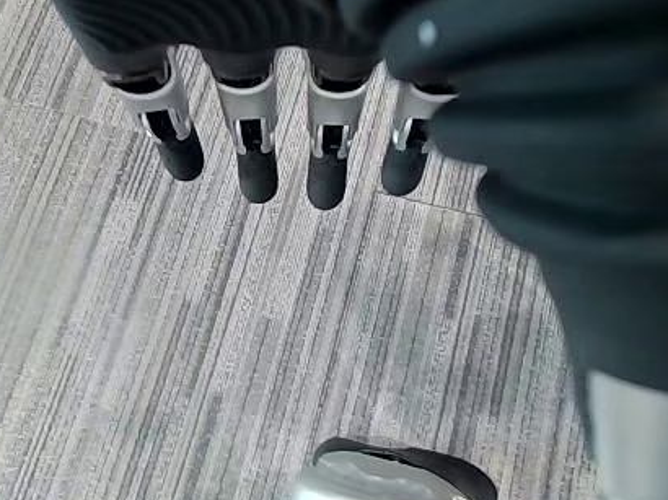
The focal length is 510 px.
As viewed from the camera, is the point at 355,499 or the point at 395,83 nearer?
the point at 355,499

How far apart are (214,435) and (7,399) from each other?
0.755 ft

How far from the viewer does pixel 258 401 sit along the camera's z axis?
21.08 inches

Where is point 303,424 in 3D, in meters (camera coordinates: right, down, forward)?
(-0.032, 0.184, 0.530)

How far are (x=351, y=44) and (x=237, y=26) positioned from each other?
0.065ft

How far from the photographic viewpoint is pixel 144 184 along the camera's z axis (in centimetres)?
59.8

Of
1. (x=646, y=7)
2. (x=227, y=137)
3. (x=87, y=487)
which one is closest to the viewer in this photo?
(x=646, y=7)

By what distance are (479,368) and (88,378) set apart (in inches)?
16.58

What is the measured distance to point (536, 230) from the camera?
0.067 metres

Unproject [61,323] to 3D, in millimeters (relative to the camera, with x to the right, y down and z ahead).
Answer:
(-306, 83, 553)

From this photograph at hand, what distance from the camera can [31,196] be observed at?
0.593 meters

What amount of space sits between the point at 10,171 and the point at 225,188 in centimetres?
26.4

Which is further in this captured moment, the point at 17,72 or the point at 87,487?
the point at 17,72

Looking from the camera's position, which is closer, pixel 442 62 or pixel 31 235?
pixel 442 62

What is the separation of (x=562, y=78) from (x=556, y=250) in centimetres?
2.1

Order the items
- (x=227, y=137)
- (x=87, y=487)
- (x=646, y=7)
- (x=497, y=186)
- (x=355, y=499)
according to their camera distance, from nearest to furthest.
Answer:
(x=646, y=7) → (x=497, y=186) → (x=355, y=499) → (x=87, y=487) → (x=227, y=137)

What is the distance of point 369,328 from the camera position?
21.91 inches

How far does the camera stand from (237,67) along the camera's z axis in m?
0.104

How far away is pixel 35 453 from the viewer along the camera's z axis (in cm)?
51.7

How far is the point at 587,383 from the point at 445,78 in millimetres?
49

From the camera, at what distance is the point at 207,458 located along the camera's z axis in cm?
52.0

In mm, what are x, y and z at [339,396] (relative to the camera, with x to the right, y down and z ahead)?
(6, 156, 538)

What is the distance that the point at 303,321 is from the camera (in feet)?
1.831
